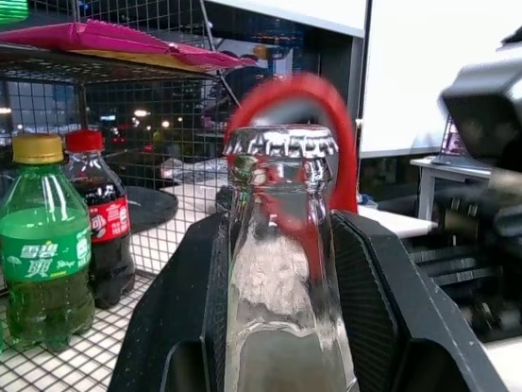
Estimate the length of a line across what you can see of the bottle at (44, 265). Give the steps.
True size ≈ 15.8 cm
Endpoints: (37, 134), (49, 348)
Size in pixels = √((49 − 37)² + (348 − 134)²) = 214 px
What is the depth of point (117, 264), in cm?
33.4
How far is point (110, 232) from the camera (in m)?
0.32
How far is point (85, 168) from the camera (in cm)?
31.2
